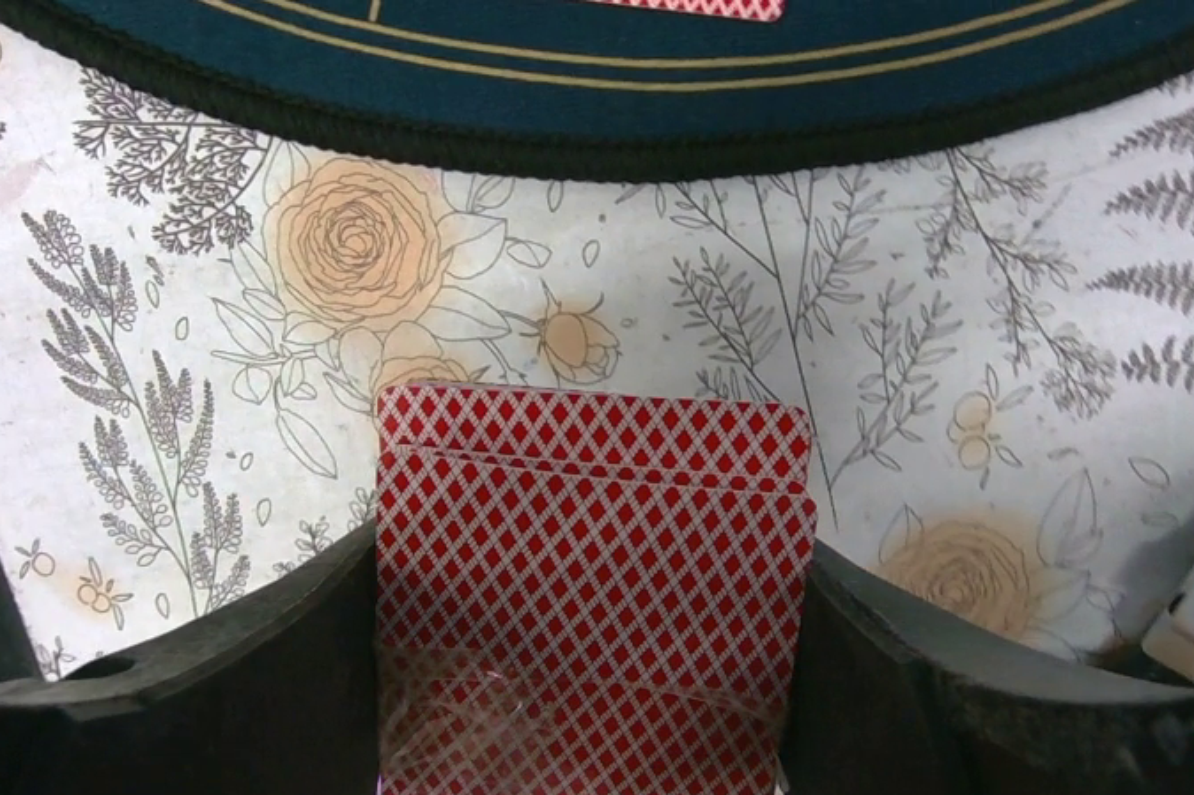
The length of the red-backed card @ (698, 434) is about 61 mm.
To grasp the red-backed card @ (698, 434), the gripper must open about 10 mm.
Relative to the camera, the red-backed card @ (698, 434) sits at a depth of 105 mm.
